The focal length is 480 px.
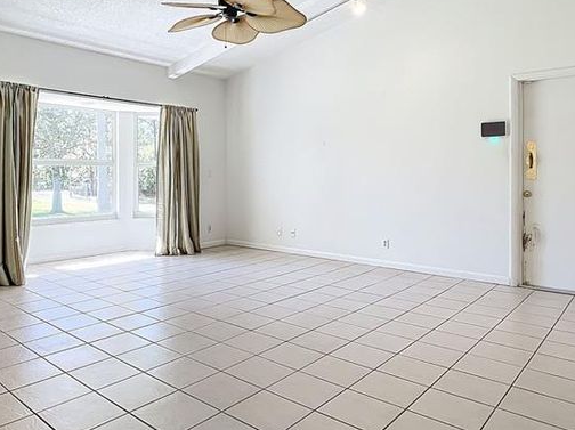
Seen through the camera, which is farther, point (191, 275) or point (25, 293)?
point (191, 275)

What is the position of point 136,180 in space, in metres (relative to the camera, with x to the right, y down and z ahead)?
(-2.36, -0.54, 7.12)

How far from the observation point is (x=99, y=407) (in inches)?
93.8

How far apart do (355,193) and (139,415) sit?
4.42 m

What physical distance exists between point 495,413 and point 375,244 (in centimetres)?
367

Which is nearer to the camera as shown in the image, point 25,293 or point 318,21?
point 25,293

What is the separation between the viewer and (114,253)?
690 centimetres

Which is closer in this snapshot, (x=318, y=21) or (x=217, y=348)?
(x=217, y=348)

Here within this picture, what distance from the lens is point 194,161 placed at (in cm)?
698

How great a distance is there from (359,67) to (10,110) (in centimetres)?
416

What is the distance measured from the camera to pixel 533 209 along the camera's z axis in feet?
16.9

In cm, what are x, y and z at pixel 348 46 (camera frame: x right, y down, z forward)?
(76, -220, 613)

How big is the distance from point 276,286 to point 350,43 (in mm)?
3259

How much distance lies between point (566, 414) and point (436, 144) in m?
3.45

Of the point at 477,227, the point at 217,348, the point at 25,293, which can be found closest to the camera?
the point at 217,348

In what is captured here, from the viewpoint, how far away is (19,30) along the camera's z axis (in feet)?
15.6

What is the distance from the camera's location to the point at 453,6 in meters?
5.28

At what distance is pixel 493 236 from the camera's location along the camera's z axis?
5260mm

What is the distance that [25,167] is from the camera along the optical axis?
4.90 meters

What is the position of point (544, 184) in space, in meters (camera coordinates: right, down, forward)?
(2.50, -0.34, 5.07)

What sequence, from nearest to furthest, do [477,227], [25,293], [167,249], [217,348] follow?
[217,348], [25,293], [477,227], [167,249]

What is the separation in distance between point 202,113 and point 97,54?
6.37 feet

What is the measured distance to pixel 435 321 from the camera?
3996 millimetres
